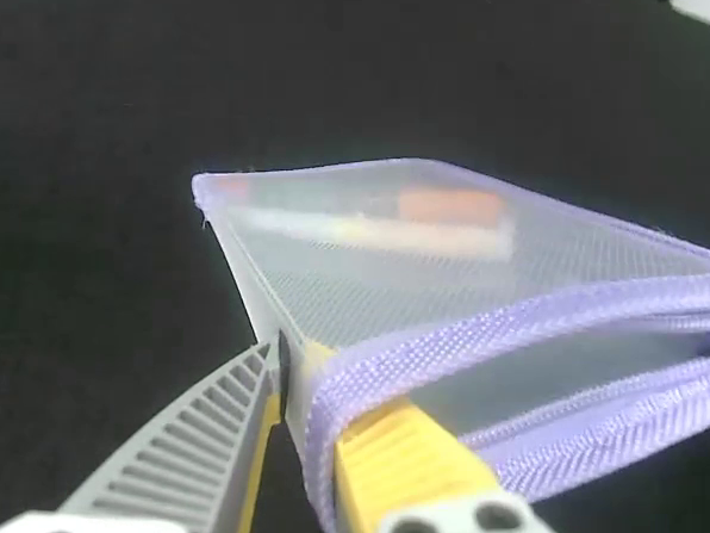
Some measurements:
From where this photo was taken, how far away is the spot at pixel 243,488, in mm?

97 mm

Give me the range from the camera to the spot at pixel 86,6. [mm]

277 mm

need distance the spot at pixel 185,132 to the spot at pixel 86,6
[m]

0.080 m

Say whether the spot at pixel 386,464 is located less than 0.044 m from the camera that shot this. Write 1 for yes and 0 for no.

0

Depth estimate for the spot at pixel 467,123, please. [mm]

319 mm

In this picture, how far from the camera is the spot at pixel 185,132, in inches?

11.2 in

